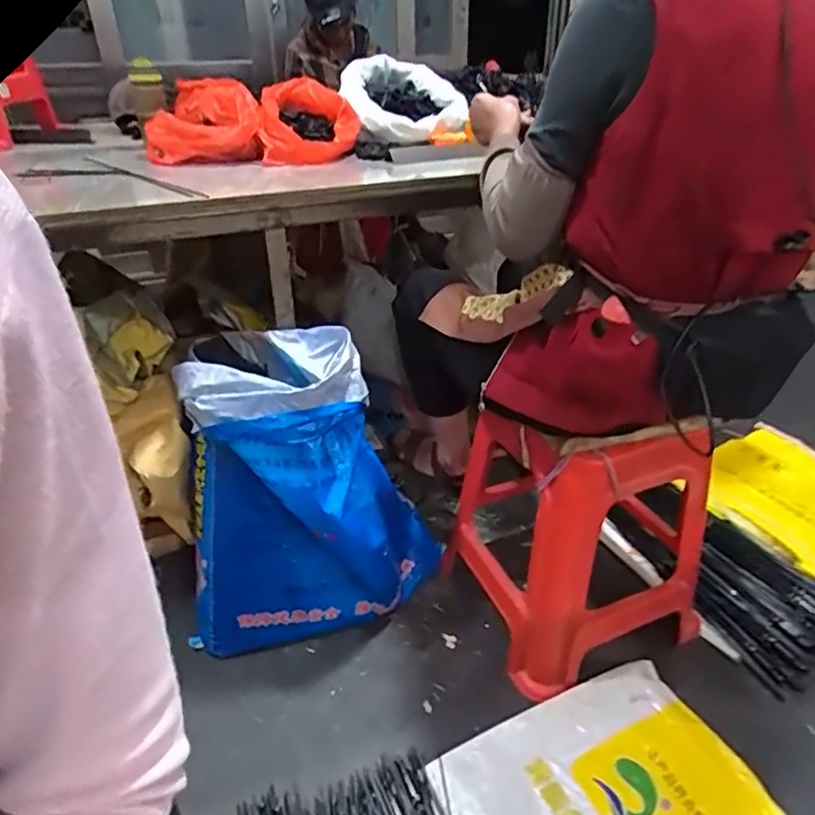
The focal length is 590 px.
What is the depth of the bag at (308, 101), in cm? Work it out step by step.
Opposite edges: (258, 122), (360, 122)
Actual span ~ 22.1 cm
Span in the image = 360 - 258 = 102 px
Distance = focal length * actual span / span in the image = 590 * 22.1 / 102 = 127.8 cm
